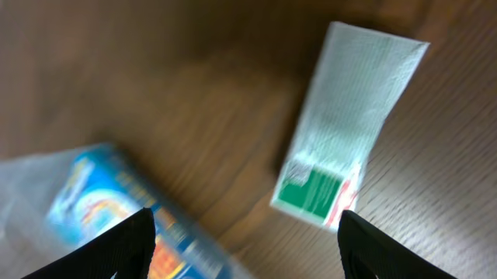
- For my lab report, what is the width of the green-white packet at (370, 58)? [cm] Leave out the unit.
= 5
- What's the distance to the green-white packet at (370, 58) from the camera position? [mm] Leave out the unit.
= 136
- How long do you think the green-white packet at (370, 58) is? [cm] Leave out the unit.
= 12
